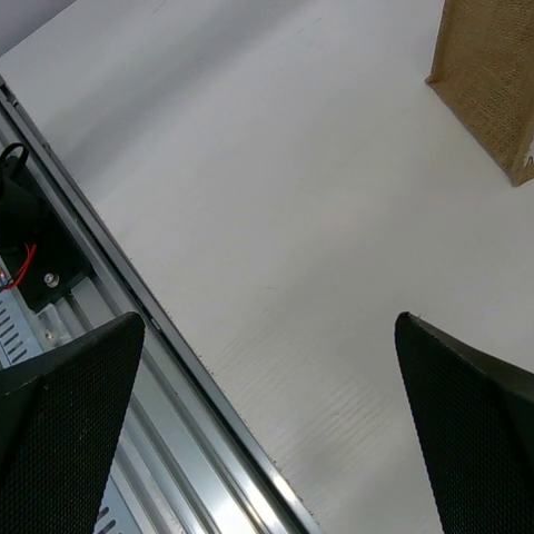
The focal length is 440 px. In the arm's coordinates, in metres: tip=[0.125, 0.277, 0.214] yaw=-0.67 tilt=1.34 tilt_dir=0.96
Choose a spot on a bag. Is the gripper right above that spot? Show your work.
Bag: pixel (528, 71)
Where the gripper would land: (338, 402)
Error right in the picture ≈ 0.155 m
Error up in the picture ≈ 0.201 m
Picture right, in the arm's axes = (cos(yaw), sin(yaw)) = (cos(-0.67), sin(-0.67)) = (0.784, -0.621)
Picture up, in the arm's axes = (-sin(yaw), cos(yaw)) = (0.621, 0.784)
Move = error right × picture right + error up × picture up = 0.155 × (0.784, -0.621) + 0.201 × (0.621, 0.784) = (0.246, 0.061) m
Goal = tip + move = (0.125, 0.277) + (0.246, 0.061) = (0.371, 0.338) m
Length of the move = √(0.246² + 0.061²) = 0.253 m
Lined up (within 0.02 m)? 0.253 ≥ 0.02, so no
